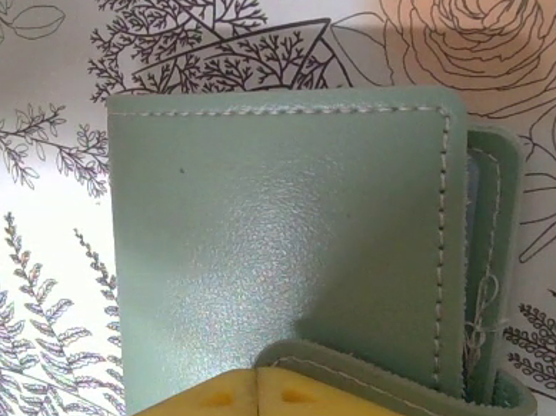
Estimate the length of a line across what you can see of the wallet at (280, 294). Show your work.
Actual size ≈ 7.6 cm
Edge pixels: (119, 299), (507, 289)
Apparent size = √((507 - 119)² + (299 - 289)²) = 388 px
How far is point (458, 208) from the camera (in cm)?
8.0
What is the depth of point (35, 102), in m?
0.150
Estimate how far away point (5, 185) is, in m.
0.162
